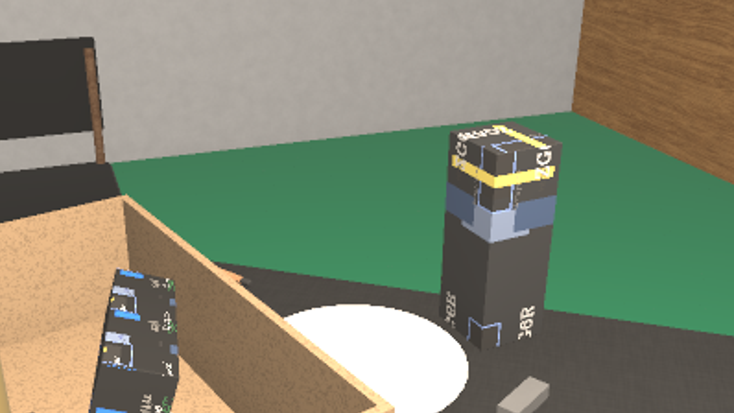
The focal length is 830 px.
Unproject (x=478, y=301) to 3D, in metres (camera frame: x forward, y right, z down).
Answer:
(0.751, 0.099, 0.085)

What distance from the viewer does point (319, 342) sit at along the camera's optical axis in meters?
0.761

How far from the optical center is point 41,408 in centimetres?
66.1

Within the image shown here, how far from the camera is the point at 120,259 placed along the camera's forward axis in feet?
2.578

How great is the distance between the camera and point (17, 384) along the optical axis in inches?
27.16

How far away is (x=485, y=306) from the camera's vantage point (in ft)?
2.446

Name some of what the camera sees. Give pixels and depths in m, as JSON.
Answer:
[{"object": "box", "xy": [137, 354], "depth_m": 0.496}]

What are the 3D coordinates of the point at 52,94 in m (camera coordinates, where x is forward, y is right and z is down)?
(2.426, -0.937, -0.332)

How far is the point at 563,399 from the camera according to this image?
70.0 centimetres

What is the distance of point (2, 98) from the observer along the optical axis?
2.376 metres

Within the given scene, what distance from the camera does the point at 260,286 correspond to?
865 millimetres
